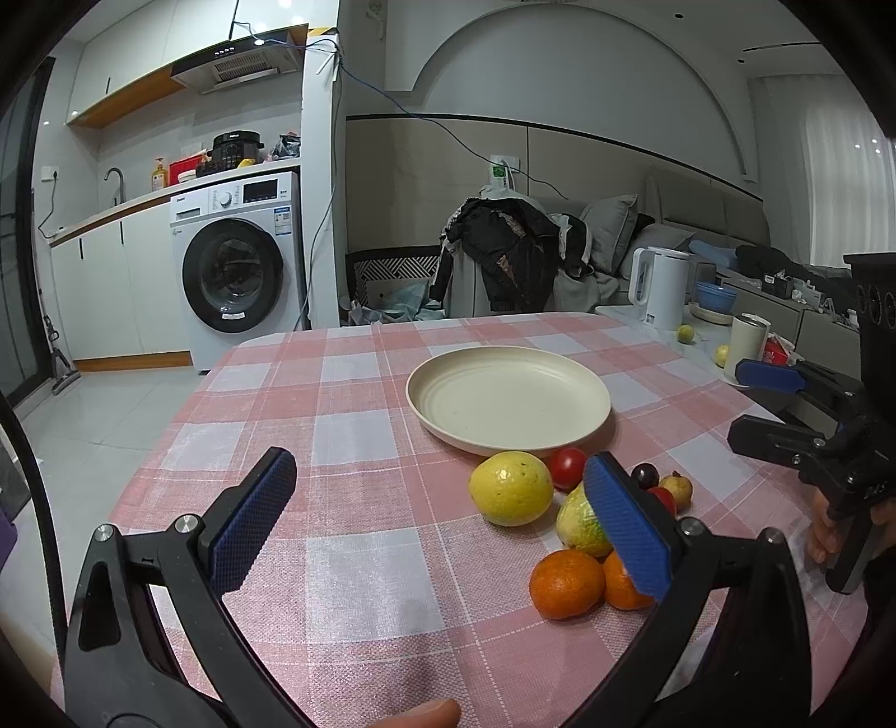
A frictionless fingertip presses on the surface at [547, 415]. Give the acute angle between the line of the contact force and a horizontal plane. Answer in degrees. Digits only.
89
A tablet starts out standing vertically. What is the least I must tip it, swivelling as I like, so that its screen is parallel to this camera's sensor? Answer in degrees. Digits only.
25
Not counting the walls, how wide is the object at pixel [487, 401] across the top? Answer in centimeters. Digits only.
19
